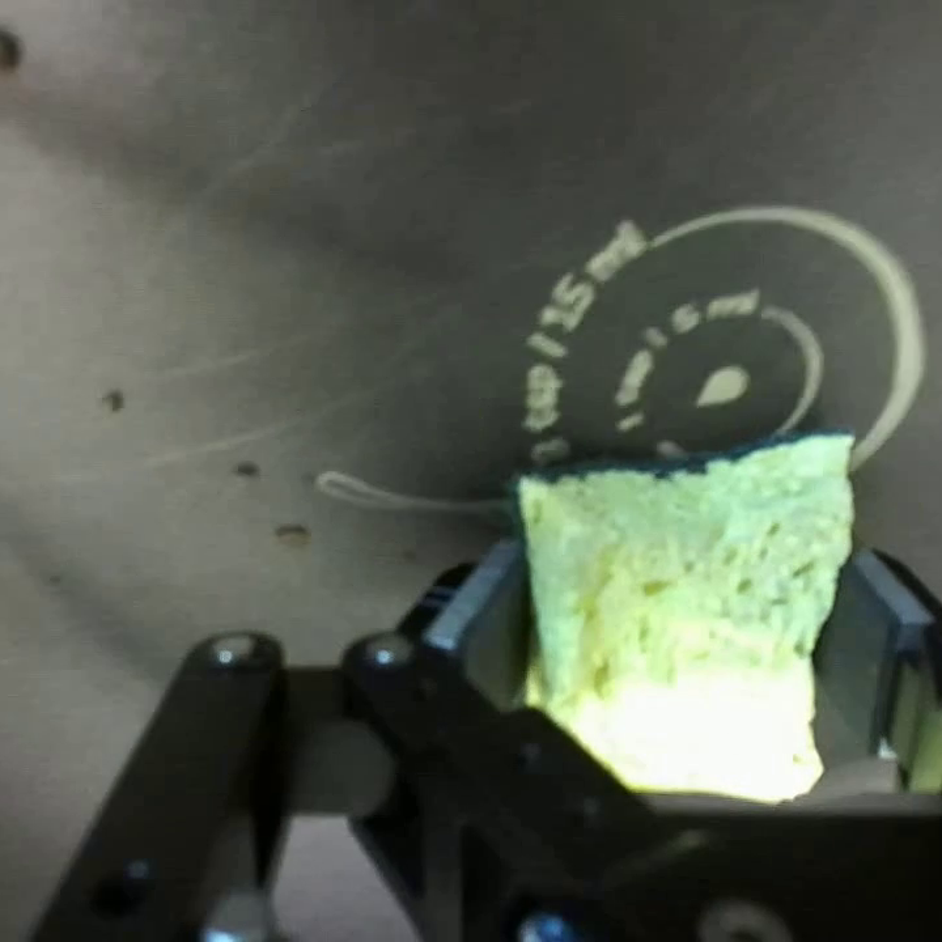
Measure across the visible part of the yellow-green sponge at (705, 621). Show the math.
True span: about 4.6 cm
Edge pixels: (535, 629), (828, 616)
Apparent span = sqrt((828 - 535)^2 + (629 - 616)^2) = 293 px
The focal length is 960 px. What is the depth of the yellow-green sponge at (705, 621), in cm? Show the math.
Distance = focal length * true span / apparent span = 960 * 4.6 / 293 = 15.1 cm
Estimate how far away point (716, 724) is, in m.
0.151
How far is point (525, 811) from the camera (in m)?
0.084
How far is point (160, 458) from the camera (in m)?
0.147
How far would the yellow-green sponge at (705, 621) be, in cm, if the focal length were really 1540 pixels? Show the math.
Distance = focal length * true span / apparent span = 1540 * 4.6 / 293 = 24.2 cm
